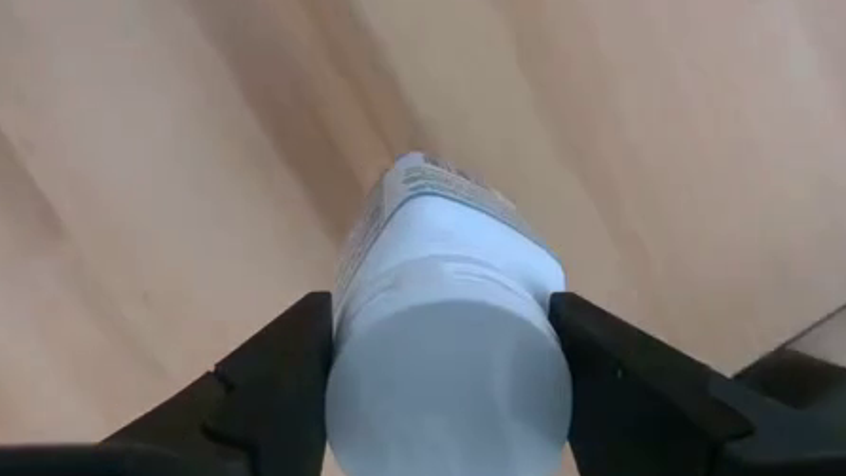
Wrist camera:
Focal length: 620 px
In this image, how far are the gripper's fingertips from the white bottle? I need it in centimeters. 2.0 centimetres
